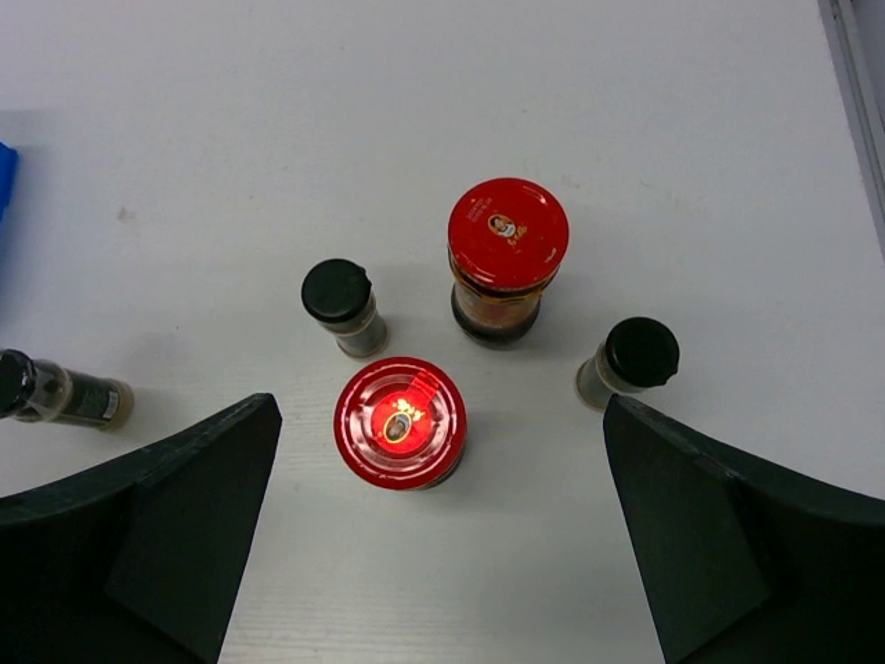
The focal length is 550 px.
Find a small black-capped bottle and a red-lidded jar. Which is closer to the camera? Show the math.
Small black-capped bottle: pixel (42, 390), depth ≈ 32.1 cm
Red-lidded jar: pixel (401, 414), depth ≈ 26.8 cm
Compare the depths: 26.8 < 32.1
Closer to the camera: red-lidded jar
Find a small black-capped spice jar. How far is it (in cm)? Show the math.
Pixel: (336, 289)
Edge pixels: (319, 322), (373, 295)
Size in pixels = √((373 − 319)² + (322 − 295)²) = 60 px
Actual size ≈ 3.5 cm
Depth = focal length × actual size ÷ size in pixels = 550 × 3.5 ÷ 60 = 32.1 cm
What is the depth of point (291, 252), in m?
0.440
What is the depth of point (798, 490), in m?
0.079
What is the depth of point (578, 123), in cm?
46.5
